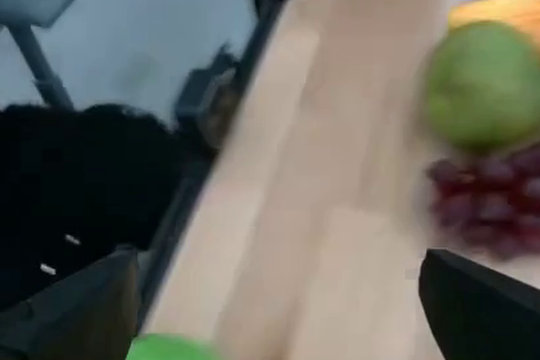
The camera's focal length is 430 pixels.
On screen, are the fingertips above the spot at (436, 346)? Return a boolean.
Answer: True.
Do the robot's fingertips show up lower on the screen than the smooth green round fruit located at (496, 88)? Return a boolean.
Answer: True.
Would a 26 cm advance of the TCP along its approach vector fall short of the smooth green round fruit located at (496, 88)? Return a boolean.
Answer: false
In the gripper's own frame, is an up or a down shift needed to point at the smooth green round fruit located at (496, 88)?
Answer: In the gripper's own frame, the vertical direction toward the smooth green round fruit located at (496, 88) is up.
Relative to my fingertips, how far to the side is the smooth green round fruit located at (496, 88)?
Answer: Roughly 14.2 cm right for the smooth green round fruit located at (496, 88).
